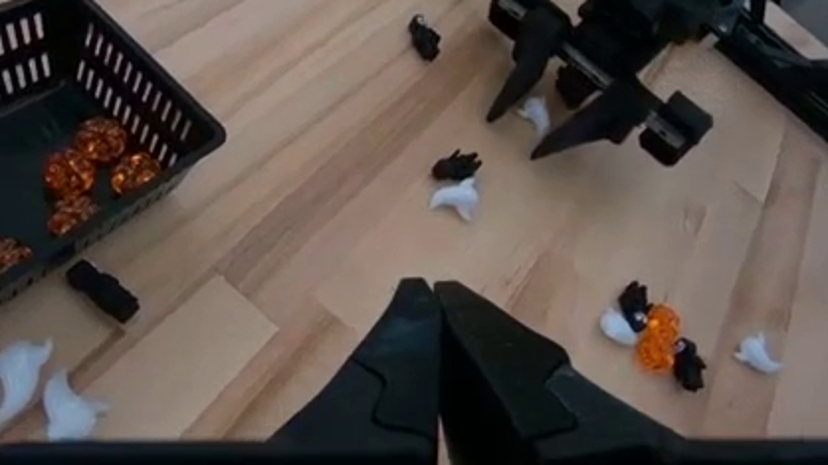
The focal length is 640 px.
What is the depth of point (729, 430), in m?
0.397
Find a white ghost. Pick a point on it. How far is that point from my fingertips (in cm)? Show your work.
Where the fingertips would meet: at (448, 315), depth ~ 11.0 cm
White ghost: at (20, 359), depth ~ 26.0 cm
Ahead = object depth - fingertip depth = 26.0 - 11.0 = 15.0 cm
Right of the fingertips ~ -16.0 cm
Down from the fingertips ~ 4.4 cm
Total distance = sqrt(ahead**2 + right**2 + down**2) = sqrt(15.0**2 + (-16.0)**2 + 4.4**2) = 22.4 cm
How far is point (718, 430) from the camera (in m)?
0.394
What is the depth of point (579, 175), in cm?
46.3
